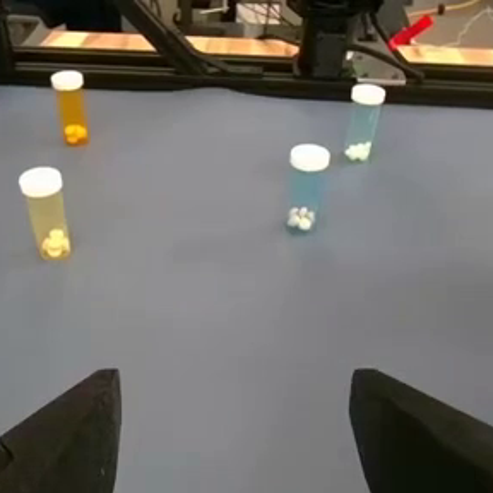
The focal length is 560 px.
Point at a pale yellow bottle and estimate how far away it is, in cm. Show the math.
Pixel: (41, 180)
Endpoints: (38, 169), (52, 258)
Apparent span = sqrt((52 - 38)^2 + (258 - 169)^2) = 90 px
Real span: about 6.3 cm
Distance from the camera = focal length * real span / apparent span = 560 * 6.3 / 90 = 39.2 cm
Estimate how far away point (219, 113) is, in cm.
56.8
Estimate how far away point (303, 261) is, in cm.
39.5
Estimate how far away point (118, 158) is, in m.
0.501
